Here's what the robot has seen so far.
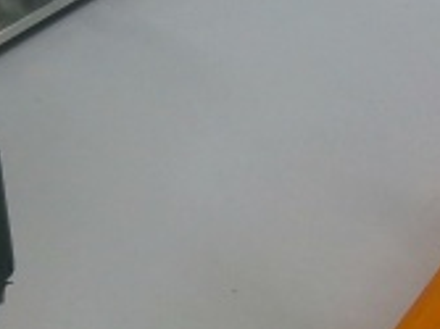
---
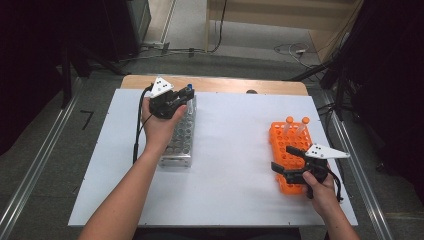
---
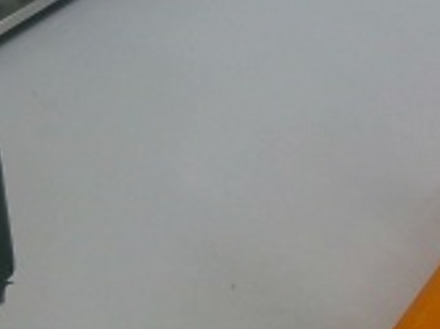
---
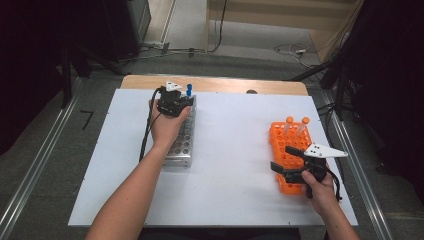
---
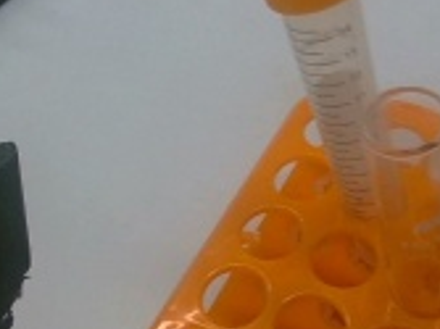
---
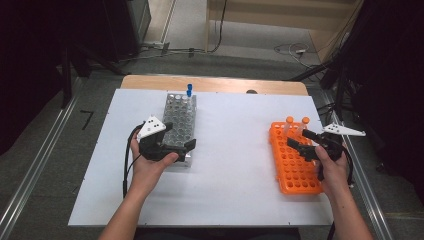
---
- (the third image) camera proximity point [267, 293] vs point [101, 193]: Point [267, 293].
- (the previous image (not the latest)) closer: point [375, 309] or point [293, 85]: Point [375, 309].
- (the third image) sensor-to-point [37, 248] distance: 21.9 centimeters.
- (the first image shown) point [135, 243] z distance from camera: 21.9 centimeters.
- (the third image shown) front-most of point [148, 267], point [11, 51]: Point [148, 267].
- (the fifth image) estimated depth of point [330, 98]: 13.5 centimeters.
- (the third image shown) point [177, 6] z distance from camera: 32.4 centimeters.
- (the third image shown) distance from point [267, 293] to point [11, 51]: 21.2 centimeters.
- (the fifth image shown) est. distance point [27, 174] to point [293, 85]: 13.7 centimeters.
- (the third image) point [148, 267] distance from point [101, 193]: 4.5 centimeters.
